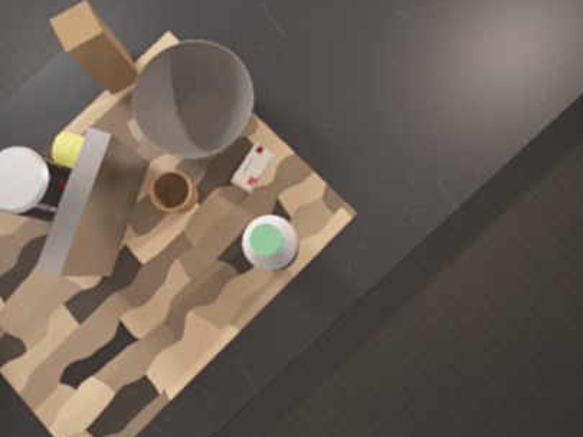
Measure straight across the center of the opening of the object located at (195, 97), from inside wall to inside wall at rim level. 14 cm
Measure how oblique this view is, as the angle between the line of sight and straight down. 7°
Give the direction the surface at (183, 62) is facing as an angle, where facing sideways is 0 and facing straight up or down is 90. 24°
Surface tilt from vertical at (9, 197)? 90°
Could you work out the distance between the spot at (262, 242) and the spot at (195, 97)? 28 cm
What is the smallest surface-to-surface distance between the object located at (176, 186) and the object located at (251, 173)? 5 cm
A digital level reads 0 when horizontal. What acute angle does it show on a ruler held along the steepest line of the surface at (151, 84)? 70°
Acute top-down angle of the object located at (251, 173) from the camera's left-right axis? 57°
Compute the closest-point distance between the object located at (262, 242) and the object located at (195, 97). 10 cm
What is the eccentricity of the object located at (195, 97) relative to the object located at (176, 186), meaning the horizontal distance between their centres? 11 cm
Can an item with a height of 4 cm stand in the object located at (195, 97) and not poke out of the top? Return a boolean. true
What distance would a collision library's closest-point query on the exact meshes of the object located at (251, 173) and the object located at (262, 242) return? 5 cm
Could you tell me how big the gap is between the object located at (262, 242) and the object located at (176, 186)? 9 cm
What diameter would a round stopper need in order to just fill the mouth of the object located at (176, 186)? 4 cm
